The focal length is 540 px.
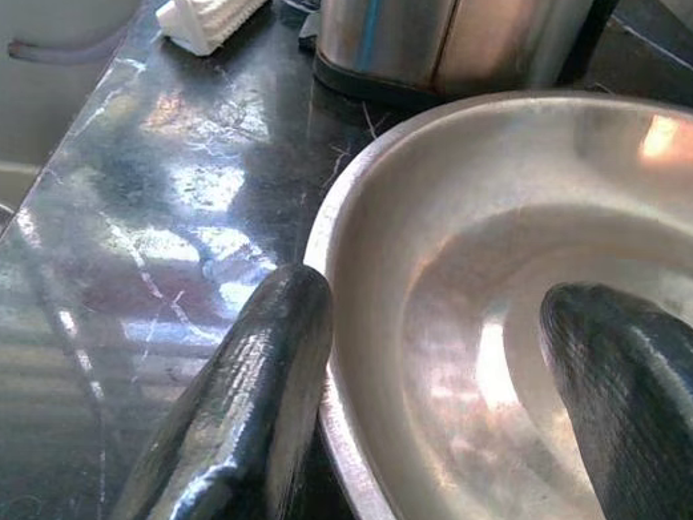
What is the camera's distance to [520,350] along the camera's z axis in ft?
0.477

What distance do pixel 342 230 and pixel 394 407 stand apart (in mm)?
43

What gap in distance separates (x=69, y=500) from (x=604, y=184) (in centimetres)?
18.6

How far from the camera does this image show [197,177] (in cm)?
18.8

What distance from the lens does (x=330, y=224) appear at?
126 millimetres

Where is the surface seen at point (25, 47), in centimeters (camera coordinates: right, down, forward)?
(-24.6, -16.3, 42.0)

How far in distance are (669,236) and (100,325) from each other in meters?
0.185

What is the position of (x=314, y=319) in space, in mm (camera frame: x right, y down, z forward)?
(-5, 9, 84)

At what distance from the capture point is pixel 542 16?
0.682 feet

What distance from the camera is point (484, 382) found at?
0.447 feet

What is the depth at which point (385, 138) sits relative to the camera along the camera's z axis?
15.8 cm

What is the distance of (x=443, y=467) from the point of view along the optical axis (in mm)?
118

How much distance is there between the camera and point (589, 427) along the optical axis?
0.260ft

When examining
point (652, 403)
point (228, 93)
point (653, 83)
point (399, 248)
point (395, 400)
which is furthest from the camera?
point (653, 83)

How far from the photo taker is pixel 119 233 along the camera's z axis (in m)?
0.164

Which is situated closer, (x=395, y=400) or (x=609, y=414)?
(x=609, y=414)

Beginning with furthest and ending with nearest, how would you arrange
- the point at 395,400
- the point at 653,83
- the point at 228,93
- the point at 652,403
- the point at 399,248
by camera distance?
1. the point at 653,83
2. the point at 228,93
3. the point at 399,248
4. the point at 395,400
5. the point at 652,403

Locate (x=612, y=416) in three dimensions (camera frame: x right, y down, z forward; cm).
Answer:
(3.7, 2.2, 7.2)

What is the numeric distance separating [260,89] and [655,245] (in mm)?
169

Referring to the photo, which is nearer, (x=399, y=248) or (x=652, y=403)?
(x=652, y=403)

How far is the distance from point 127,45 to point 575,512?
0.815ft

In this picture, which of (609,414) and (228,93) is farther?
(228,93)

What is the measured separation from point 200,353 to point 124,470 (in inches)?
1.30
